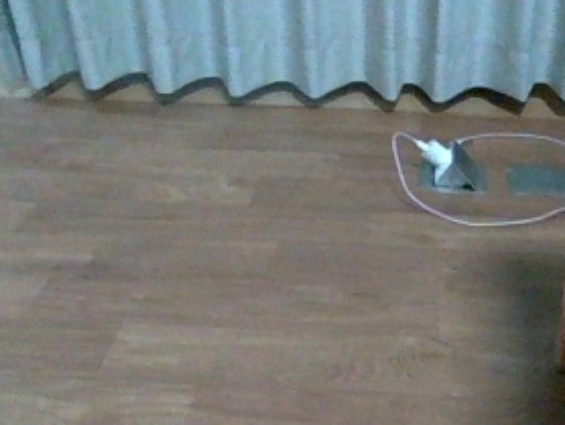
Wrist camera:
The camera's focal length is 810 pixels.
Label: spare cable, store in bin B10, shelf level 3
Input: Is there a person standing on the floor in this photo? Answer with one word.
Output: No
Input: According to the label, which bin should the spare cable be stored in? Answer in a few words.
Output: Bin B10
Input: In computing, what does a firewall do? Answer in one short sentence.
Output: A firewall monitors network traffic and blocks connections that break its security rules.
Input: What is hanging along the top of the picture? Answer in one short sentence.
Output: It is a pale bluish-grey curtain.
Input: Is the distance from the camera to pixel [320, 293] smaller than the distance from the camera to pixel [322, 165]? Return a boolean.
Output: True
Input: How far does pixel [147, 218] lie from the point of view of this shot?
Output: 137 centimeters
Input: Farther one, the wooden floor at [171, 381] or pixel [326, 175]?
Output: Pixel [326, 175]
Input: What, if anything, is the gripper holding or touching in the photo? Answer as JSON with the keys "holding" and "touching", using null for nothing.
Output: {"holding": null, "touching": null}
